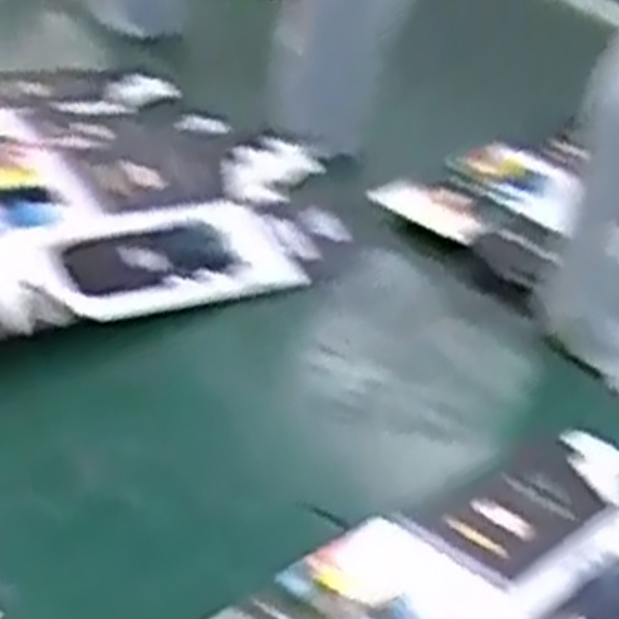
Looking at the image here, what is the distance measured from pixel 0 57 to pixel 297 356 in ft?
2.313

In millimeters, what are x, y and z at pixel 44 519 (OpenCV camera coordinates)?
(-129, 102, 633)

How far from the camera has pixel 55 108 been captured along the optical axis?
1.054 meters

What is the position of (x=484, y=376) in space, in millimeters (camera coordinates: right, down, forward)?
(113, 43, 857)

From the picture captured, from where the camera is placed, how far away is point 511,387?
0.865 meters

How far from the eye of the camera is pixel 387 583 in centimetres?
57.9

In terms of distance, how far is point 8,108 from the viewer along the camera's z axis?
1019 millimetres

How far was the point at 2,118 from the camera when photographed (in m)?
1.010

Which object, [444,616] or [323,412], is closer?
[444,616]

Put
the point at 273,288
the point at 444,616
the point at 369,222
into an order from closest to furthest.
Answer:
the point at 444,616 → the point at 273,288 → the point at 369,222

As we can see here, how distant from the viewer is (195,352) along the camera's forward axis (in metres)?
0.777

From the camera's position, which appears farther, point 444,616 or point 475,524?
point 475,524

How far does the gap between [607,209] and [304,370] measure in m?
0.198

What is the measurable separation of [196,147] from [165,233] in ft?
0.392

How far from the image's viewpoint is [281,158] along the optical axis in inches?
37.36

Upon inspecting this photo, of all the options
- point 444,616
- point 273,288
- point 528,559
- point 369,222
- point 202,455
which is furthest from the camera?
point 369,222

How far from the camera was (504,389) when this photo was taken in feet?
2.834

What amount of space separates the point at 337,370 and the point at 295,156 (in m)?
0.239

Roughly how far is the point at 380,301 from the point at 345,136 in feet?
1.228

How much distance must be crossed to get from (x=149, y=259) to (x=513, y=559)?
0.986ft

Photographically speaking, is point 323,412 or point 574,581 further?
point 323,412

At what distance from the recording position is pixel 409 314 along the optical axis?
845 millimetres

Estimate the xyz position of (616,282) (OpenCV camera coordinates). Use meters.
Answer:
(0.184, -0.015, 0.804)
